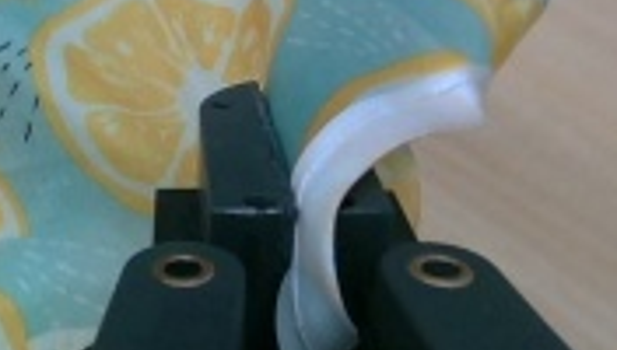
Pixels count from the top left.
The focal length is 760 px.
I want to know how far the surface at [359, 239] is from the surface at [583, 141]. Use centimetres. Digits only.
16.9
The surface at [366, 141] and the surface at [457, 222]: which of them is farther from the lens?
surface at [457, 222]
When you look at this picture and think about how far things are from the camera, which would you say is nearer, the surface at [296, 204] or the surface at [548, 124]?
surface at [296, 204]
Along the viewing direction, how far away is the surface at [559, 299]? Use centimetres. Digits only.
20.4
